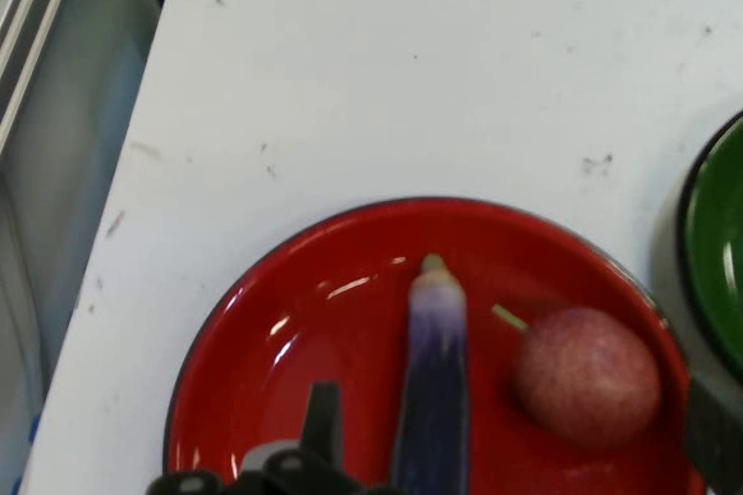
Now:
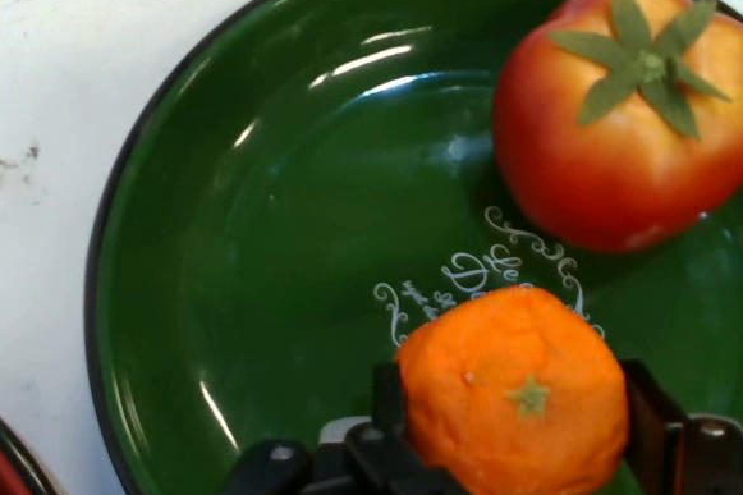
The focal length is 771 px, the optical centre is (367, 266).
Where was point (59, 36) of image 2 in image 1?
[624, 98]
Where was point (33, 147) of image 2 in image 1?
[609, 155]
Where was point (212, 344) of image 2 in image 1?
[728, 277]
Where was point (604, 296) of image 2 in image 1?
out of view
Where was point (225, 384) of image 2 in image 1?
[736, 300]
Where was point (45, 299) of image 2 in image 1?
[618, 239]
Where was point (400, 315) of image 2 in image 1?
out of view
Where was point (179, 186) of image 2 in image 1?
[719, 185]
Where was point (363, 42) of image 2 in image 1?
out of view
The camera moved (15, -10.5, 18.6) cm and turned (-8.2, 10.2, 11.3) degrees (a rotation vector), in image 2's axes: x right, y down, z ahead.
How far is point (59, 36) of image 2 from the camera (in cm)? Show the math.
In image 1: (624, 98)
Lens distortion: small
Without the rotation = (624, 98) rotated by (8.2, -10.2, -11.3) degrees = (439, -48)
Parallax in x = 439 - 59 = 380 px
Pixels from centre = 439 - 367 = 72 px
Depth = (focal length * move right - pixels from centre * move ahead) / parallax = (771 * 15 - 72 * 18.6) / 380 = (11565 - 1339.2) / 380 = 10225.8 / 380 = 26.9 cm
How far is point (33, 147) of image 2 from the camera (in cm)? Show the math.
In image 1: (609, 155)
Lens distortion: small
Without the rotation = (609, 155) rotated by (8.2, -10.2, -11.3) degrees = (434, 13)
Parallax in x = 434 - 33 = 401 px
Pixels from centre = 434 - 367 = 67 px
Depth = (focal length * move right - pixels from centre * move ahead) / parallax = (771 * 15 - 67 * 18.6) / 401 = (11565 - 1246.2) / 401 = 10318.8 / 401 = 25.7 cm
